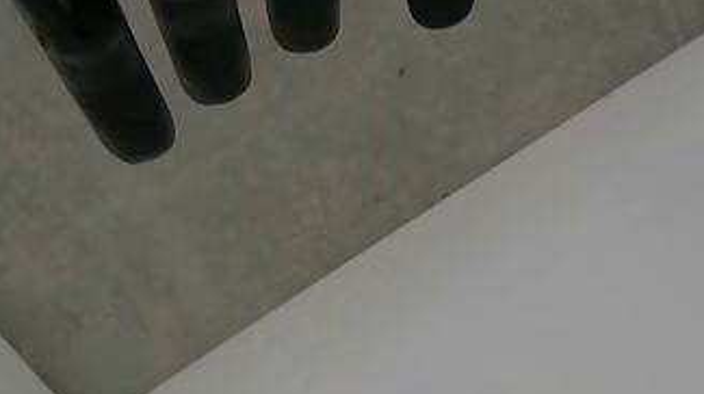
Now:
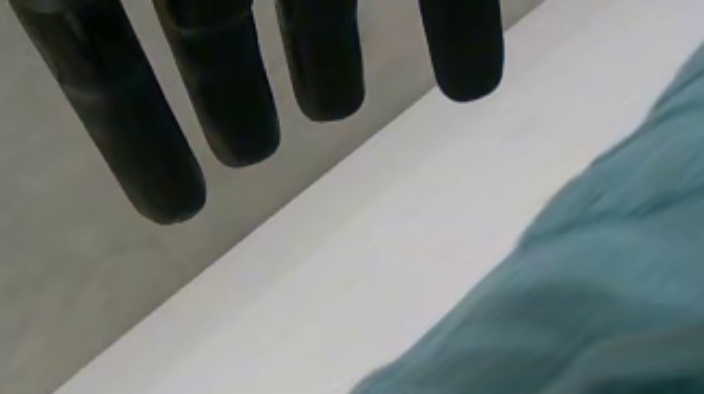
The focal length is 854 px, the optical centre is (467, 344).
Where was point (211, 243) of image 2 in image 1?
[699, 17]
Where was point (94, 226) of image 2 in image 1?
out of view
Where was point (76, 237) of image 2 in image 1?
out of view
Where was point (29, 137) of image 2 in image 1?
out of view
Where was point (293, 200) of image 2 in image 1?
out of view
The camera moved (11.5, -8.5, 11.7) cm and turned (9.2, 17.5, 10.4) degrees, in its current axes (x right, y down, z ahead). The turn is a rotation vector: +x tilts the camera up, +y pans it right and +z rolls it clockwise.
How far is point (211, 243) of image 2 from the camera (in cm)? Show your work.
Match in image 1: (699, 17)
Lens distortion: small
With the camera's turn undone = (699, 17) rotated by (-9.2, -17.5, -10.4) degrees = (383, 162)
Parallax in x = 383 - 211 = 172 px
Pixels from centre = 383 - 467 = -84 px
Depth = (focal length * move right - pixels from centre * move ahead) / parallax = (854 * 11.5 - (-84) * 11.7) / 172 = (9821 - (-982.8)) / 172 = 10803.8 / 172 = 62.8 cm
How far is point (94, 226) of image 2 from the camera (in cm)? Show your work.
Match in image 1: out of view, so can't triangulate
Depth: about 57.4 cm
